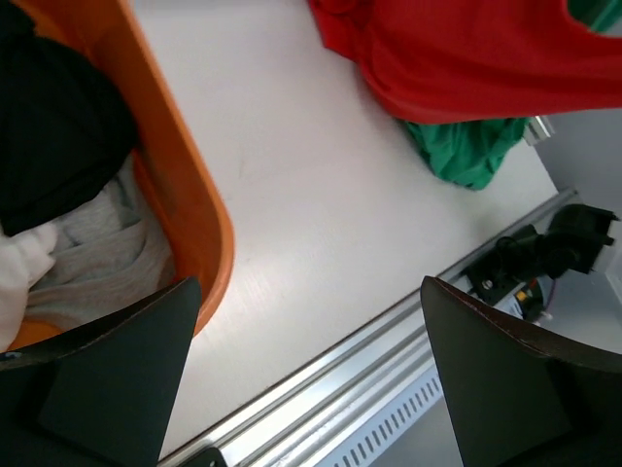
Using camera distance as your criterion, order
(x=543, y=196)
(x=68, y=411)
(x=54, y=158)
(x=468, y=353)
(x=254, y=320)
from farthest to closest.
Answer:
(x=543, y=196) → (x=254, y=320) → (x=54, y=158) → (x=468, y=353) → (x=68, y=411)

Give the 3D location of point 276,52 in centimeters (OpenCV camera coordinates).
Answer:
(-5.0, -25.5, 51.6)

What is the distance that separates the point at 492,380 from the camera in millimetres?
92

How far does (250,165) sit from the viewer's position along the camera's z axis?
0.452 m

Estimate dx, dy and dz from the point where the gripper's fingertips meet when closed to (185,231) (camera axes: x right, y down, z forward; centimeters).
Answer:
(-10.1, -2.4, 15.7)

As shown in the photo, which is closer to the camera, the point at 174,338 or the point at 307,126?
the point at 174,338

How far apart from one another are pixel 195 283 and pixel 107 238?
186 millimetres

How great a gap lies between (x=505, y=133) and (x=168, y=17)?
46.4cm

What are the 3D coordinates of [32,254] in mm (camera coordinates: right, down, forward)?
(-189, 10, 253)

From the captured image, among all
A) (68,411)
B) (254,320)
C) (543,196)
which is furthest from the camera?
(543,196)

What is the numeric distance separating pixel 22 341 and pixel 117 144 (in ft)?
0.560

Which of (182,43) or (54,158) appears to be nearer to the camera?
(54,158)

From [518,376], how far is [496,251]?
22.36 inches

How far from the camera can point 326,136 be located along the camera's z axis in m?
0.516

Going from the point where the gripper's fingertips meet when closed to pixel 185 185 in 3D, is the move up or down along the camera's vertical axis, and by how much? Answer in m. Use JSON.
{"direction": "up", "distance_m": 0.056}

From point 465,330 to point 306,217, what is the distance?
1.207ft

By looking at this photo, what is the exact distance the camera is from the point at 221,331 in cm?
38.6

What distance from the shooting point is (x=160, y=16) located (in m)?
0.449

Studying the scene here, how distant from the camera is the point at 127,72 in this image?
28.1 centimetres

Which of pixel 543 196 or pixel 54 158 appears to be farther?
pixel 543 196

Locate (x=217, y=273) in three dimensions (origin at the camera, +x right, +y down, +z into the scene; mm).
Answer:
(-58, 21, 231)

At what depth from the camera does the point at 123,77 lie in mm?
291

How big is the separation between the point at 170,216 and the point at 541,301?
599 mm

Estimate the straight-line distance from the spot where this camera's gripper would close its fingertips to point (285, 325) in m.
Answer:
0.282

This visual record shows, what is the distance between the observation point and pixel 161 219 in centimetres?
33.3

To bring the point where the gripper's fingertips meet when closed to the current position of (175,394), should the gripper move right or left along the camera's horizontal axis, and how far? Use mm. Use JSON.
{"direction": "left", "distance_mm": 43}

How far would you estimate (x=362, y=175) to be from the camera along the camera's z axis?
0.527 metres
